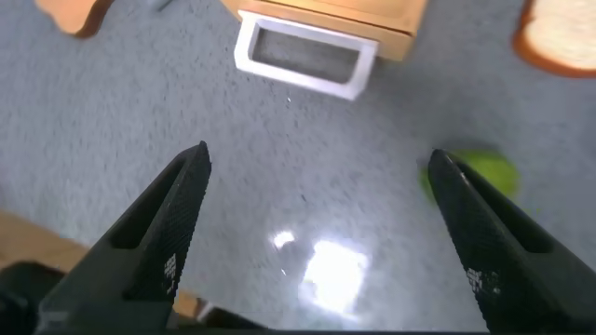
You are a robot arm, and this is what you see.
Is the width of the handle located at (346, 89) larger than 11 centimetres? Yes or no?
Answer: No
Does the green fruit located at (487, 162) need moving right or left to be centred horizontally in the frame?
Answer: Left
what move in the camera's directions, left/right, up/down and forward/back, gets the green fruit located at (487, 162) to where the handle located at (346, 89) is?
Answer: Left: 12.0 centimetres, up: 7.4 centimetres, forward: 3.6 centimetres
